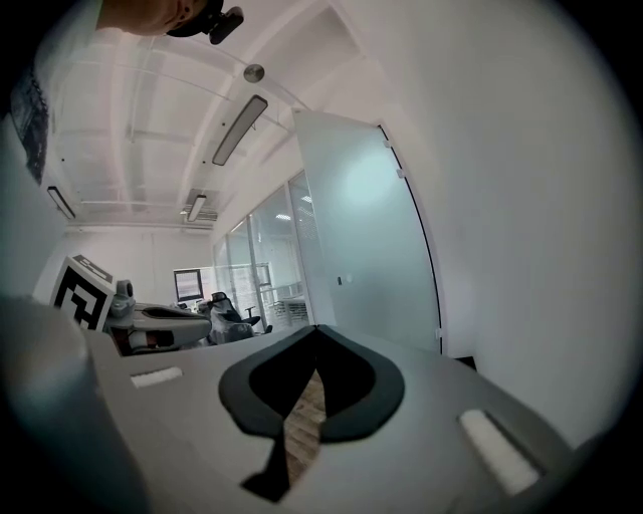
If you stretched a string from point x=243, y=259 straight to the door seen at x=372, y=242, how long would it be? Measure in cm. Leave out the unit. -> 245
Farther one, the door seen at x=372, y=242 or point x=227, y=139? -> point x=227, y=139
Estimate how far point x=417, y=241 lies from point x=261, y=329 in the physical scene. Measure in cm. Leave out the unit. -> 265
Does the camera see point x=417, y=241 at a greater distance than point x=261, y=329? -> no
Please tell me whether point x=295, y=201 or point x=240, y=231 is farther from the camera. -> point x=240, y=231
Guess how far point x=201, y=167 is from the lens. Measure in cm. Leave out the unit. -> 237
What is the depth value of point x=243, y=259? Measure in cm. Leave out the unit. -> 261
